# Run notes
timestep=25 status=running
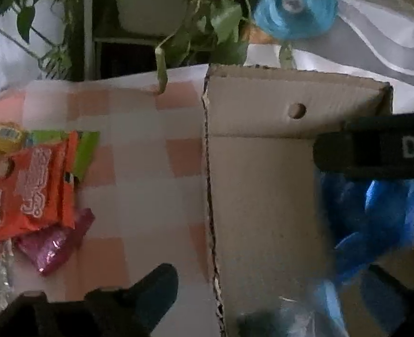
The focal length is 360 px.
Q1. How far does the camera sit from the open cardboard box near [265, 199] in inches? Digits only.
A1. 12.5

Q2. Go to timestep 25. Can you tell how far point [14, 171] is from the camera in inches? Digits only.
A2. 10.7

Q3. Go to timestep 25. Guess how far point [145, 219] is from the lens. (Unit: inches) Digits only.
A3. 11.9

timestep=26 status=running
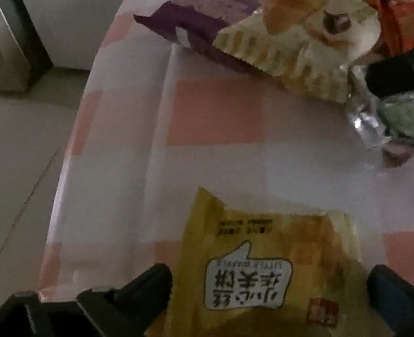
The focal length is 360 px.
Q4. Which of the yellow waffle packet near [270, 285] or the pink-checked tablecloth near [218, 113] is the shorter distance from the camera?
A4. yellow waffle packet

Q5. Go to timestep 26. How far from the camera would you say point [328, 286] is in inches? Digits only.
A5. 4.9

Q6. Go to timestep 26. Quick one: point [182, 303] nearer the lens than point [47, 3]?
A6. Yes.

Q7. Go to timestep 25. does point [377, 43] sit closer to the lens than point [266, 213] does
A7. No.

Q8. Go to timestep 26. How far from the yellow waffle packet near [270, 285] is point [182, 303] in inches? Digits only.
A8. 1.4

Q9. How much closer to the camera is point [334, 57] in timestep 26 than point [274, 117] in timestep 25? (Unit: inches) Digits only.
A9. 7.4

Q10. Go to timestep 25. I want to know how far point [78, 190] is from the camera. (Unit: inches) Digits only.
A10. 12.4

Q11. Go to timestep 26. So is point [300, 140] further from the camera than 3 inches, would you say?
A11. Yes.

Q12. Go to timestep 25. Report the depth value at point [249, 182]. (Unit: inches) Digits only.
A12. 13.0

